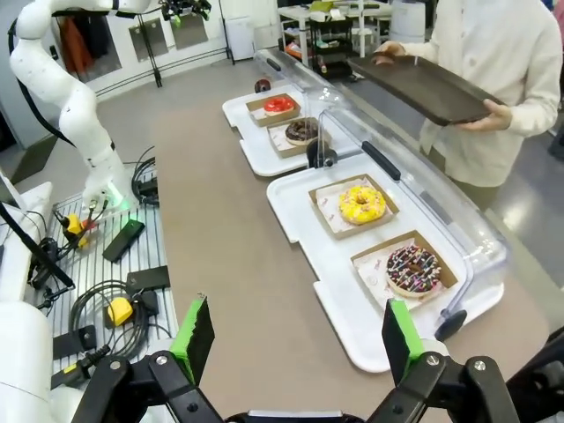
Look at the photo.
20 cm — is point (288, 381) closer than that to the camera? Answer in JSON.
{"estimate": false}
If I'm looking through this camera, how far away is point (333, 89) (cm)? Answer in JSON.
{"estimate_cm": 68.0}
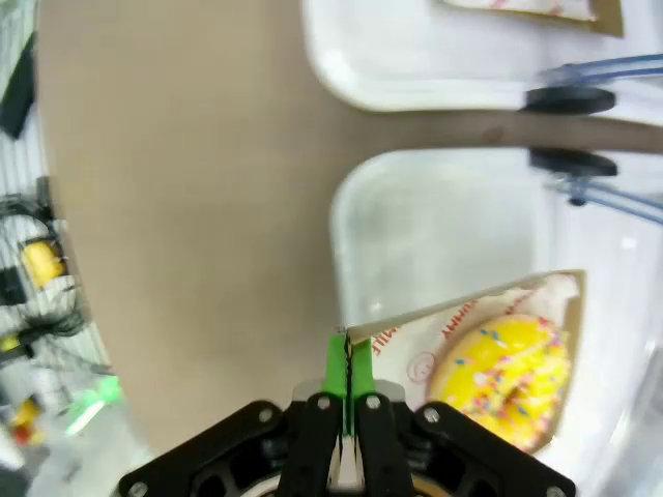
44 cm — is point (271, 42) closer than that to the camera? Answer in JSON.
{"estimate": true}
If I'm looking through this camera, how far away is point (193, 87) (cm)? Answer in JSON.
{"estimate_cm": 23.3}
